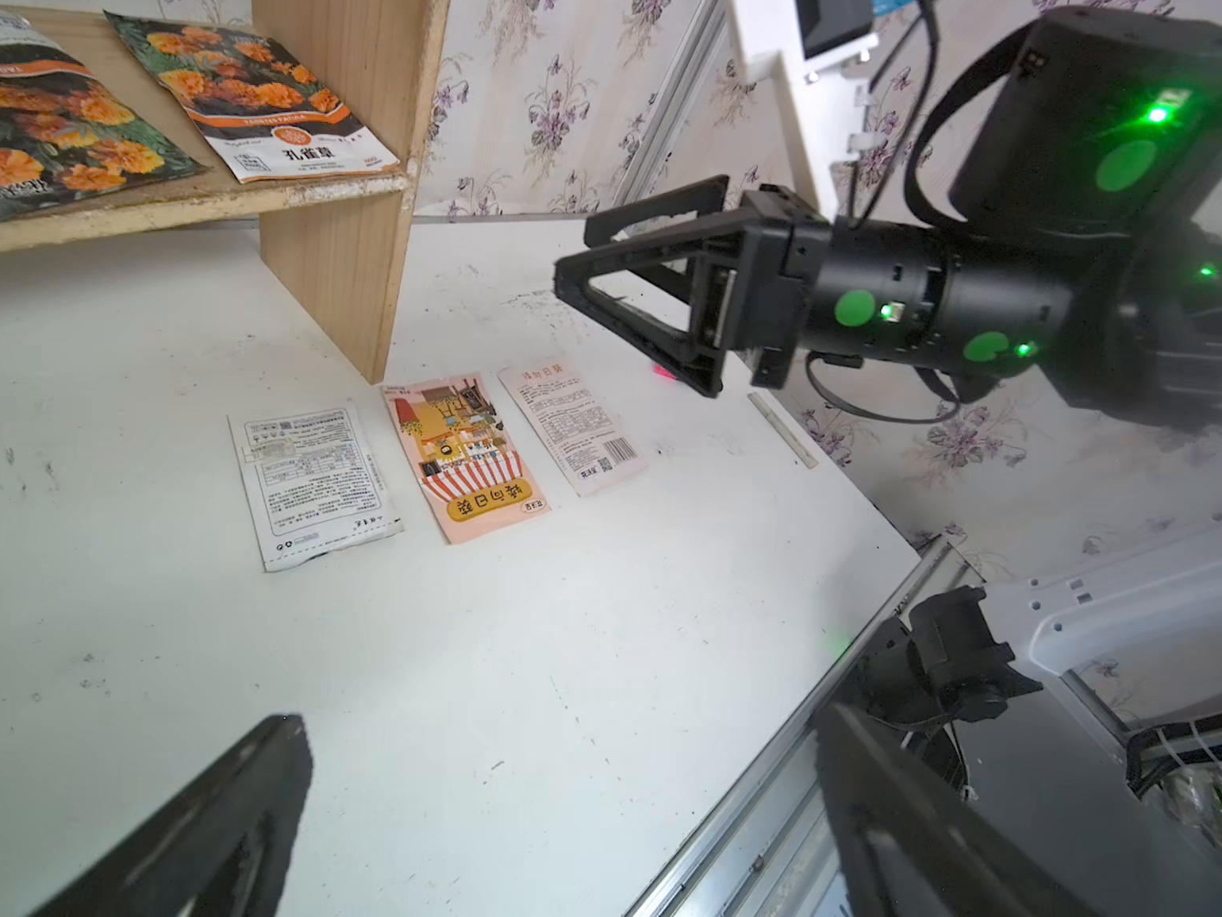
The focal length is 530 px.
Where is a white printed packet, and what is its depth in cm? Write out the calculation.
Pixel: (598, 458)
Edges: (535, 365), (614, 483)
Apparent span = sqrt((614 - 535)^2 + (483 - 365)^2) = 142 px
Real span: about 16.7 cm
Depth = focal length * real span / apparent span = 530 * 16.7 / 142 = 62.3 cm
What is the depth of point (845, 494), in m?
0.736
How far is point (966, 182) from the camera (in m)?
0.206
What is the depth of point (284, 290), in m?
0.566
